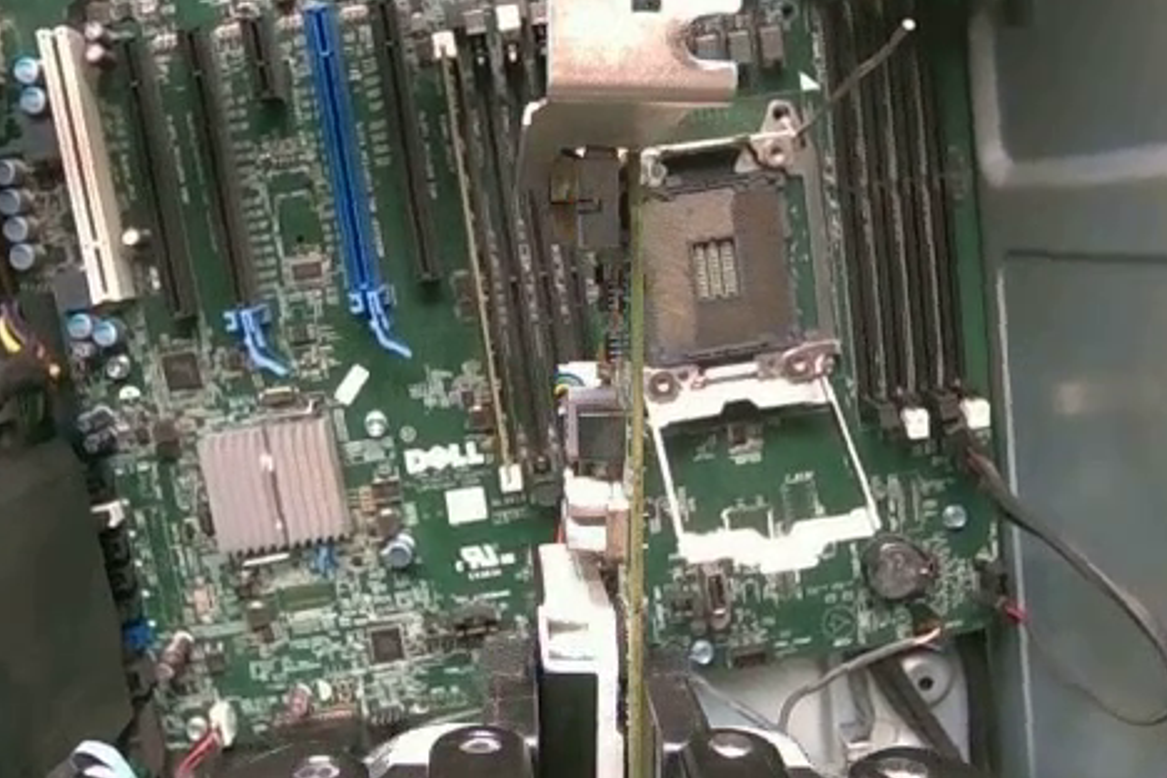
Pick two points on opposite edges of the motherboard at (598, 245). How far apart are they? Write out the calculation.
Real size: about 30.4 cm
Edges: (67, 337), (972, 181)
Apparent size = sqrt((972 - 67)^2 + (337 - 181)^2) = 918 px
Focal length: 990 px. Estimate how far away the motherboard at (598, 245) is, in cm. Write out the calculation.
Distance = focal length * real size / apparent size = 990 * 30.4 / 918 = 32.8 cm
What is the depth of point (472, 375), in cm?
33.3
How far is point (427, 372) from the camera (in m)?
0.332
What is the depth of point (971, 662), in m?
0.370
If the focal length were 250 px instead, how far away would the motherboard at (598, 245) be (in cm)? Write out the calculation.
Distance = focal length * real size / apparent size = 250 * 30.4 / 918 = 8.3 cm
